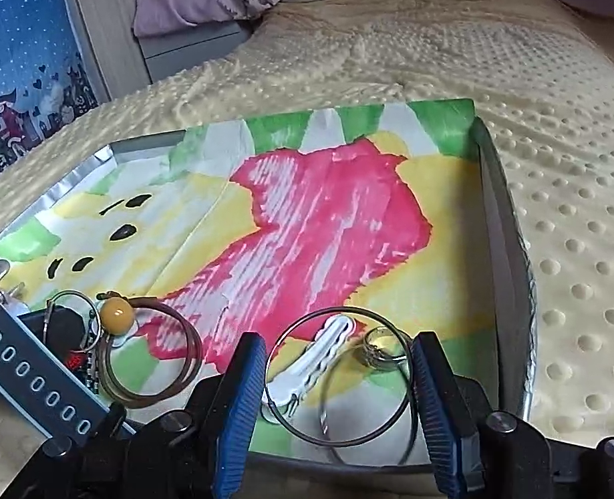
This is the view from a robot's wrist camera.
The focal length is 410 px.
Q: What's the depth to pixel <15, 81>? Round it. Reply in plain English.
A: Along the camera's viewing axis, pixel <15, 81> is 0.81 metres out.
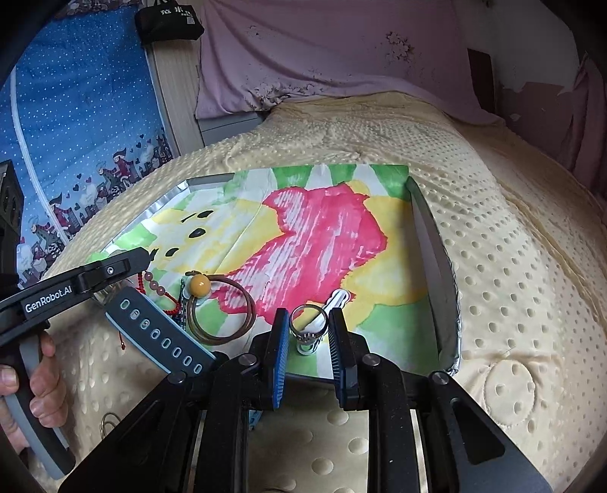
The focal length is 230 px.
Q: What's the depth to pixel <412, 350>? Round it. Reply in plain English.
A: Along the camera's viewing axis, pixel <412, 350> is 0.13 metres out.
